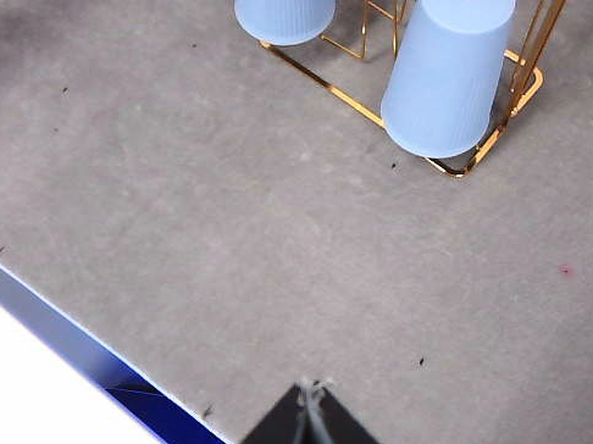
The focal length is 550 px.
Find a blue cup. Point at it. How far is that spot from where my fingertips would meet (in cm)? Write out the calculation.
Where the fingertips would meet: pixel (313, 397), depth ~ 13.4 cm
Blue cup: pixel (438, 100), depth ~ 36.5 cm
Ahead = object depth - fingertip depth = 36.5 - 13.4 = 23.1 cm
Right of the fingertips ~ 8.3 cm
Down from the fingertips ~ -15.2 cm
Straight-line distance = sqrt(ahead**2 + right**2 + down**2) = sqrt(23.1**2 + 8.3**2 + (-15.2)**2) = 28.9 cm
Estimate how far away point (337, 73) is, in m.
0.49
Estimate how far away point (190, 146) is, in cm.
47.0
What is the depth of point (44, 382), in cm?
41.6
